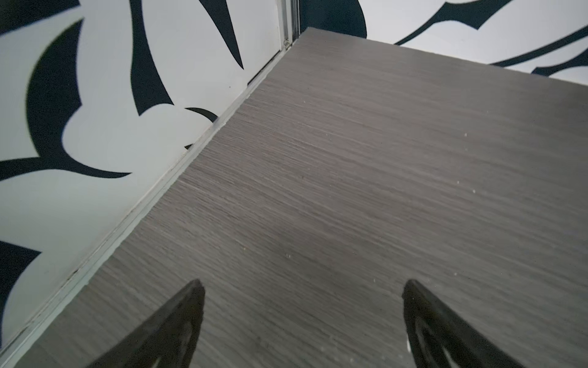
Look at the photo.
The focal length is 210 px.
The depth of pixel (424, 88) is 29 centimetres.
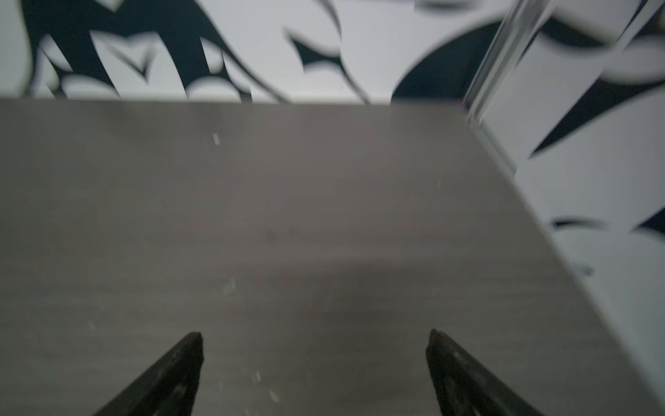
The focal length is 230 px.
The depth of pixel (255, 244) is 24 centimetres.
